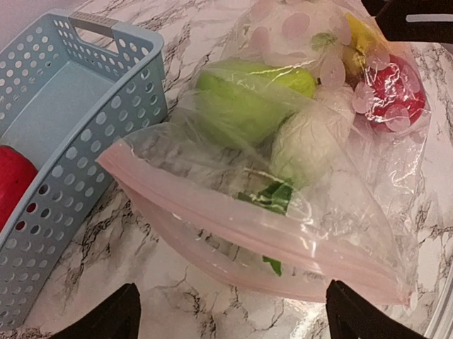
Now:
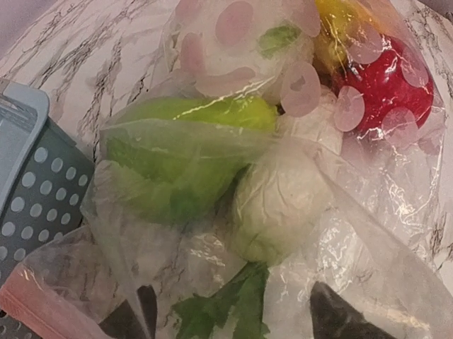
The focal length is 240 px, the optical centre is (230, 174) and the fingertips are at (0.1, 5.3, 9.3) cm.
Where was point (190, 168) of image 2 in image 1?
[256, 104]
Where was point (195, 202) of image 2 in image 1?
[256, 126]
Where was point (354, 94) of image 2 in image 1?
[367, 89]
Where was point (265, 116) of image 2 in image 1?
[309, 81]
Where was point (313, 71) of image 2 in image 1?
[343, 64]
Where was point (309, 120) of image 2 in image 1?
[335, 97]
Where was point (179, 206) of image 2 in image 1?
[243, 128]
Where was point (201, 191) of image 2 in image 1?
[262, 119]
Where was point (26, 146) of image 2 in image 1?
[143, 61]
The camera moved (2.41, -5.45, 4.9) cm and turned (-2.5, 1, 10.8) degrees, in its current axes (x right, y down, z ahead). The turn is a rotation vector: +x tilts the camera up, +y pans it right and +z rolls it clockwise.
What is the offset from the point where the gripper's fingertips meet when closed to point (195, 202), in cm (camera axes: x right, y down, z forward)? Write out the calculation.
Match in image 1: (256, 126)
Lens distortion: small
Without the rotation = (256, 126) rotated by (2.5, -1, -10.8) degrees = (242, 111)
Parallax in y = 111 - 202 = -91 px
Pixels from centre = 111 - 174 = -63 px
Depth = (focal length · move down - pixels from centre · move ahead) / parallax = (240 · (-5.45) - (-63) · 4.9) / (-91) = (-1308 - (-308.7)) / (-91) = -999.3 / (-91) = 11.0 cm
Right of the camera = (x - centre x) · depth / focal length = (195 - 230) · 11.0 / 240 = -1.6 cm
Down from the camera = (y - centre y) · depth / focal length = (202 - 174) · 11.0 / 240 = 1.3 cm
From the fingertips = (right, down, depth) - fingertips = (-1.6, 1.3, 11.0) - (0.1, 5.3, 9.3) = (-1.7, -4.0, 1.7) cm
Is that point where the fingertips would close? no
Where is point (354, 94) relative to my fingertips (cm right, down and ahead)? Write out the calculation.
Match in image 1: (367, 89)
Lens distortion: too large to triangulate
Depth ≈ 11.7 cm
Right of the camera ≈ 6.9 cm
Down from the camera ≈ -4.5 cm
From the fingertips = (right, down, depth) - fingertips = (6.9, -4.5, 11.7) - (0.1, 5.3, 9.3) = (6.8, -9.8, 2.4) cm
Is that point where the fingertips would close? no
